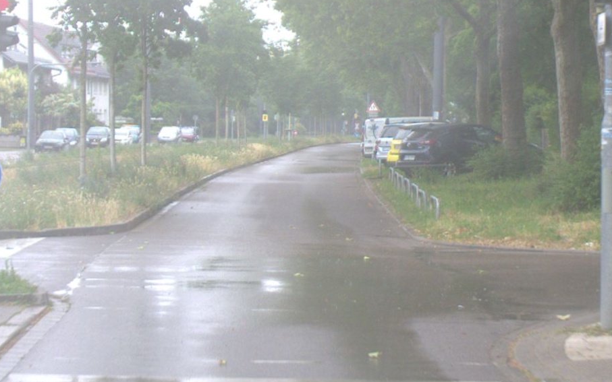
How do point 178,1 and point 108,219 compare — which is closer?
point 108,219

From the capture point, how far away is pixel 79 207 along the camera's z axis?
3204 cm

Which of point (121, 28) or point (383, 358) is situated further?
point (121, 28)

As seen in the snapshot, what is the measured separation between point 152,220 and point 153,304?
2927 mm

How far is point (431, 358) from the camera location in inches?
599

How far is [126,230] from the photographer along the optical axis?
31799mm

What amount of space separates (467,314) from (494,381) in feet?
15.4

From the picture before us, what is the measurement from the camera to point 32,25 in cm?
3178

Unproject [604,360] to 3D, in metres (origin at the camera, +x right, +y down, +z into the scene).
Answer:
(1.94, 1.09, 15.07)

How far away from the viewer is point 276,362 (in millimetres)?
15039

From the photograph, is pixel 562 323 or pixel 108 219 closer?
pixel 562 323

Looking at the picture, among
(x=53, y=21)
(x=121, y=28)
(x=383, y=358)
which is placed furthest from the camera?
(x=121, y=28)

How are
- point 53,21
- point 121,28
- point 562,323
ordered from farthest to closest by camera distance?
point 121,28, point 53,21, point 562,323

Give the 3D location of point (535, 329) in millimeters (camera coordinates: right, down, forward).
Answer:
(1741, 1040, 17589)

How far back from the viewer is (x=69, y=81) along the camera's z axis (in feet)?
104

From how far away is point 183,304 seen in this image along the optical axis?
31.8 meters

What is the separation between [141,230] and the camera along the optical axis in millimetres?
31811

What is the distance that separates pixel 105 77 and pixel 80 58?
6258 millimetres

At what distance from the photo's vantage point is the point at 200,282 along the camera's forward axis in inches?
1258

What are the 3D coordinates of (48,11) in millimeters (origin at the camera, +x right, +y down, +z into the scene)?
(-3540, -2464, 31721)

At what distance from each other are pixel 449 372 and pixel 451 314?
168 inches

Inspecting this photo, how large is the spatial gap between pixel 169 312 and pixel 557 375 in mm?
17960

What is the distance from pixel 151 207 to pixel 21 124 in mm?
5018
